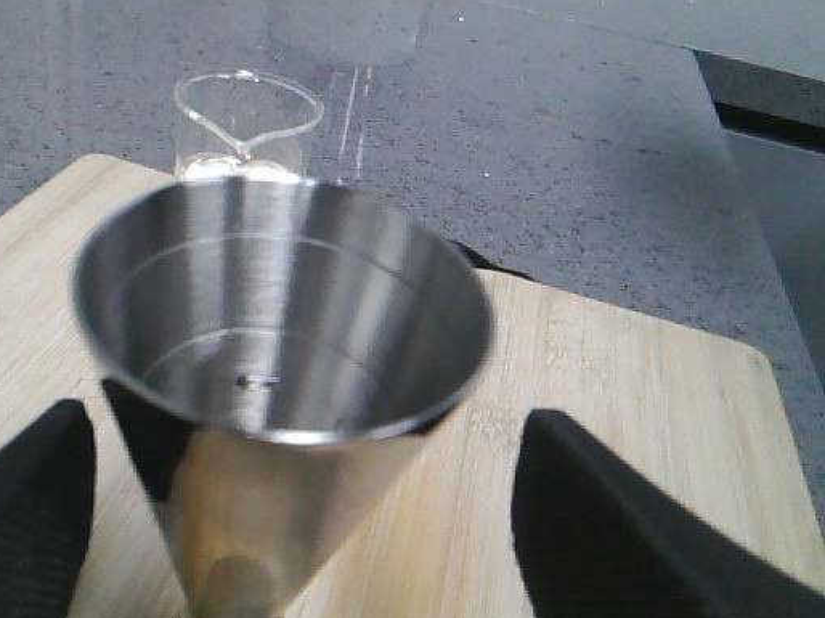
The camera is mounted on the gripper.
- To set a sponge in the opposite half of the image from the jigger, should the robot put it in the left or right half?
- right
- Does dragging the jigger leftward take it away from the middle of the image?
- yes
